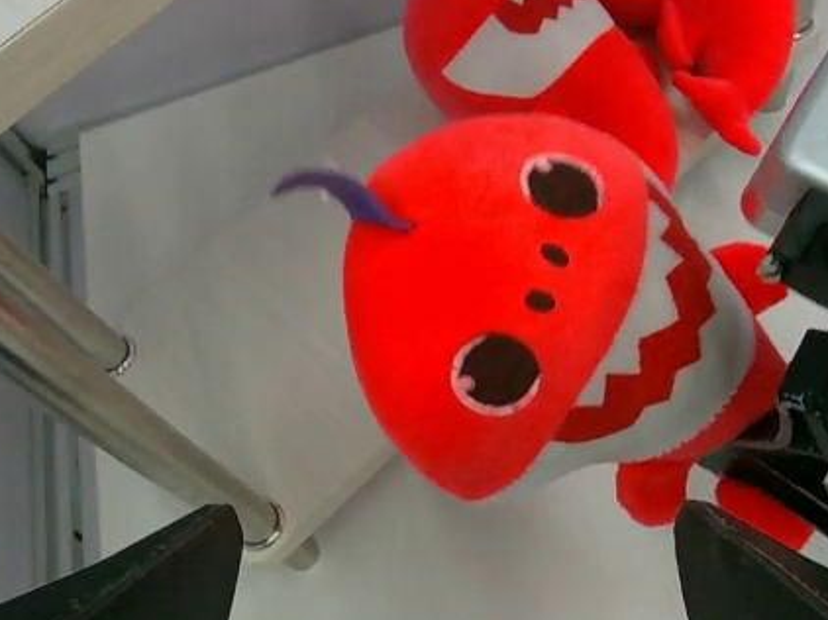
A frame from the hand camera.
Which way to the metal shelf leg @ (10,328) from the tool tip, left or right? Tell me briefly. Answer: Left.
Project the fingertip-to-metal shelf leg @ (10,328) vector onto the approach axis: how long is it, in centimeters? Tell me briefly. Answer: Roughly 8.5 cm.
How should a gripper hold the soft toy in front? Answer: Grip it gently around its padded body, since the plush will squash under pressure.
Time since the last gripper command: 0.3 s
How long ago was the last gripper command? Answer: The last gripper command was 0.3 s ago.
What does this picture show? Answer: A red plush toy with big dark eyes and a zigzag mouth is tilted on its side near a pale shelf with metal legs, with another red plush behind it and black gripper parts at the edges.
